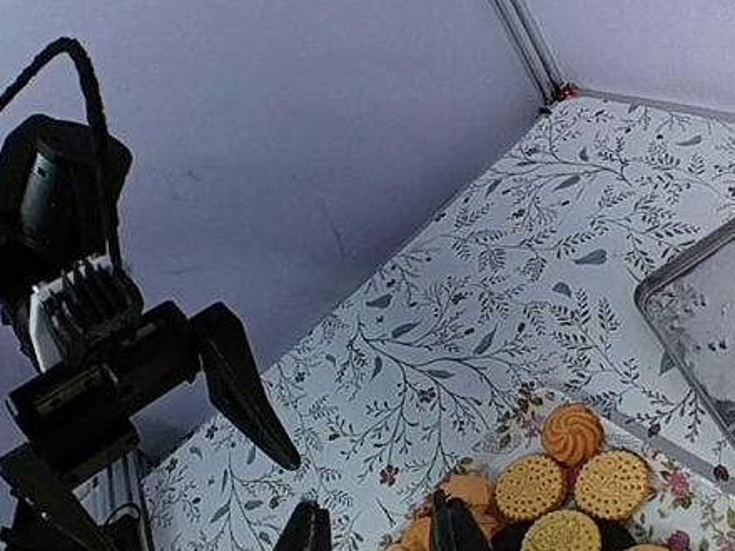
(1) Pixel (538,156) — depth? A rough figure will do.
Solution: 615 millimeters
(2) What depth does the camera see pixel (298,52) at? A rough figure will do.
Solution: 583 millimeters
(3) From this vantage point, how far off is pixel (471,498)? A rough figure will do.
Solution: 355 millimeters
